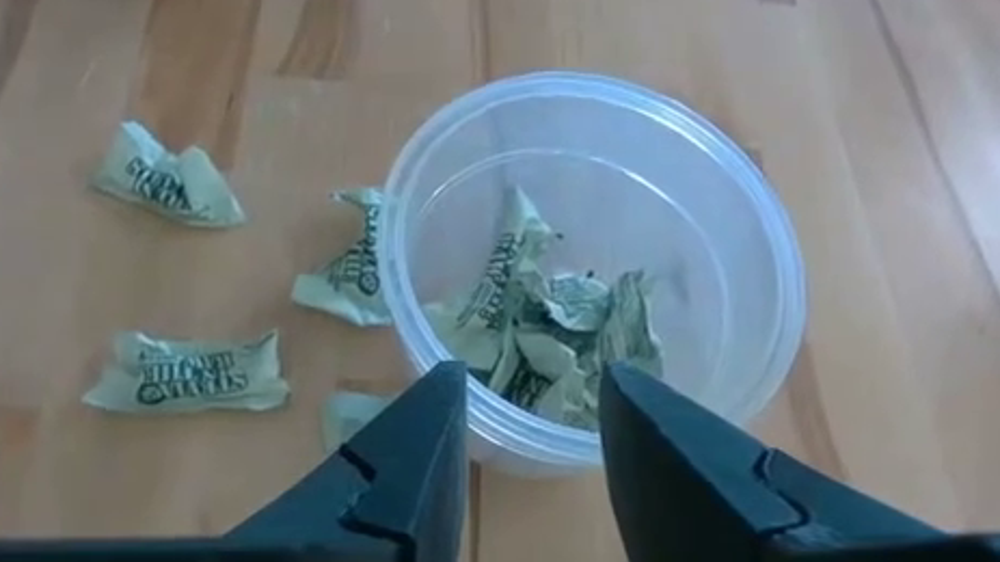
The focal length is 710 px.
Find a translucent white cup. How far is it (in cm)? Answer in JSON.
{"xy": [642, 182], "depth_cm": 21.2}
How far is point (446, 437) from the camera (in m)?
0.081
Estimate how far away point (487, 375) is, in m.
0.208
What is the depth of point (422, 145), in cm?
17.5
